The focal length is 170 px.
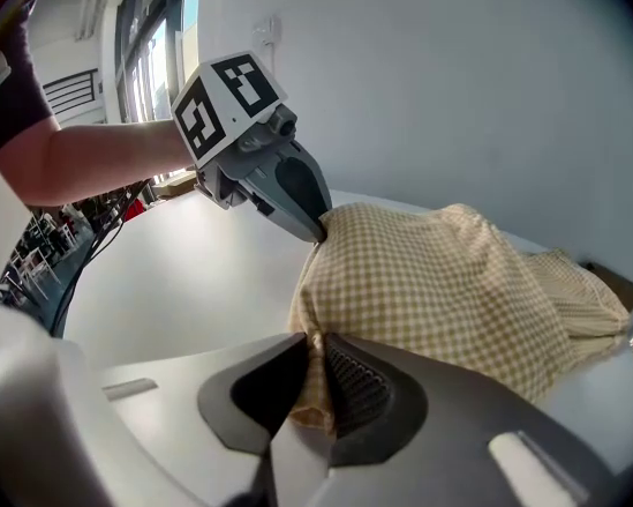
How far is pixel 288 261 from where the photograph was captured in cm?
19.3

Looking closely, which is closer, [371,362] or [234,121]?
[371,362]

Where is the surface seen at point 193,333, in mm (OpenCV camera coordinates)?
(-103, 67, 121)

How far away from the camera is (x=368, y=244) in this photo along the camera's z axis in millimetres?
140

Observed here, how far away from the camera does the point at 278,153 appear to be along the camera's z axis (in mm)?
167

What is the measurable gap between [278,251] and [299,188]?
3.06 inches

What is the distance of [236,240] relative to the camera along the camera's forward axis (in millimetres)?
236

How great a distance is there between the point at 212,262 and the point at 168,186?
65.5cm

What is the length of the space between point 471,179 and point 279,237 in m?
0.455

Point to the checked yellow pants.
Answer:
[446,295]

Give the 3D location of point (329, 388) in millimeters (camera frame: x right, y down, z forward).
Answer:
(7, 80, 88)

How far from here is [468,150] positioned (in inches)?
11.22

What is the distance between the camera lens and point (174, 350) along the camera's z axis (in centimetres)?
10.6

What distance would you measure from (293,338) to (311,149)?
525 mm

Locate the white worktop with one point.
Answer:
(180, 273)

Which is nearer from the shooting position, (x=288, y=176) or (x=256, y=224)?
(x=288, y=176)

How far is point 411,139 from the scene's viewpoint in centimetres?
34.0

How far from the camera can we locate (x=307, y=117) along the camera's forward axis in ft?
1.390

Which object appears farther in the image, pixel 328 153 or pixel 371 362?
pixel 328 153
